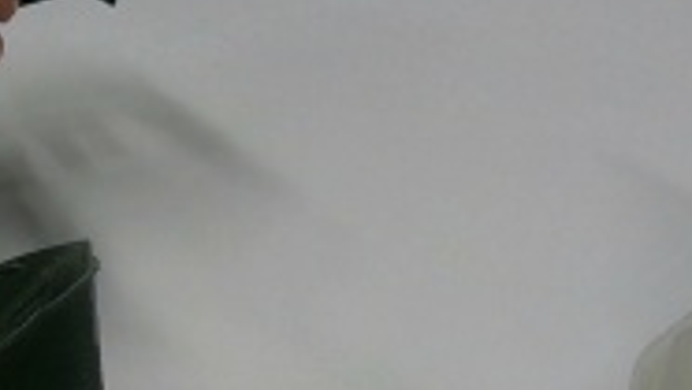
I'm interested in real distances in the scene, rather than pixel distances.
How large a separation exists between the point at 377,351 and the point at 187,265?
0.304 feet

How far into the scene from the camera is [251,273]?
31.5 centimetres

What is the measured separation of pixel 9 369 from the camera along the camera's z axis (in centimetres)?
7.0

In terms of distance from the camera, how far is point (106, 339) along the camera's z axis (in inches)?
11.50

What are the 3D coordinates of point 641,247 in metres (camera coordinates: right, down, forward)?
(0.111, 0.020, 0.306)

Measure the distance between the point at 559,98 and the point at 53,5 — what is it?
38.0 cm

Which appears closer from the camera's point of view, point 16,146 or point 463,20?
point 16,146

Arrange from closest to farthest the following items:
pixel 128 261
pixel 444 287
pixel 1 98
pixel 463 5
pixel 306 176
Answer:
pixel 444 287
pixel 128 261
pixel 306 176
pixel 1 98
pixel 463 5

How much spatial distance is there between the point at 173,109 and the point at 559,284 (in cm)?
23.7

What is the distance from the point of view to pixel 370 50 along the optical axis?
475 millimetres

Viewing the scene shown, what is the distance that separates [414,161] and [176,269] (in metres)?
0.120

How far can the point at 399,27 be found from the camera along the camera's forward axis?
49.7cm

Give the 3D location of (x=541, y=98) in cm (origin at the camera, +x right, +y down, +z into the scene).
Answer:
(9.7, -4.7, 40.8)

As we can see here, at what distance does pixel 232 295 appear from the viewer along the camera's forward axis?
30.5 centimetres

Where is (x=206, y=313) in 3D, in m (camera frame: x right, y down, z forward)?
(-0.052, 0.044, 0.298)

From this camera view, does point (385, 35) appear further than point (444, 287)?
Yes

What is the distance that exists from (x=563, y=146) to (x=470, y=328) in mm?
126

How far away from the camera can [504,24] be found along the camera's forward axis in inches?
19.13

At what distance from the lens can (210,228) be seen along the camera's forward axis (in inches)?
13.52

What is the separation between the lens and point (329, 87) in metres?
0.442

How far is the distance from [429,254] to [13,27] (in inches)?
15.28

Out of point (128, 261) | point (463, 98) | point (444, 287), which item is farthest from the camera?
point (463, 98)

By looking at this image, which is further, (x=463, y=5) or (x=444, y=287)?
(x=463, y=5)
